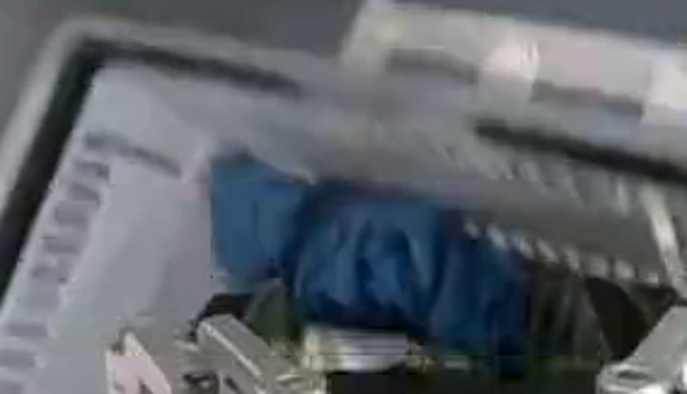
sensor-to-point (518, 122) distance	12.3 inches
camera range to point (66, 68)	18.1 inches
nearest to cam (point (579, 83)|point (3, 358))	point (3, 358)
the blue cloth at pixel (361, 264) z distance from camera	19.0 inches
point (61, 240) depth estimate	18.9 inches
estimated depth of point (27, 49)	33.8 inches
Euclidean the blue cloth at pixel (361, 264)–point (579, 83)	8.0 inches
point (66, 68)–point (3, 358) distance	6.5 inches
